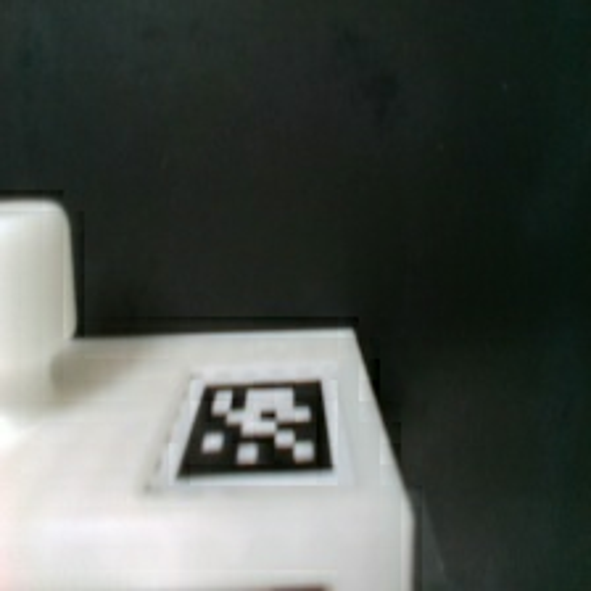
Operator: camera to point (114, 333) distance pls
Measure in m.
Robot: 0.097 meters from the camera.
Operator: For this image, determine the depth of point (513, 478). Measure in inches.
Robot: Estimated at 4.1 inches.
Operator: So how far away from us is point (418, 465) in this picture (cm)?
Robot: 10.2 centimeters.
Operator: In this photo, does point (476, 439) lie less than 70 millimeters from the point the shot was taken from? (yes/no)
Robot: No.
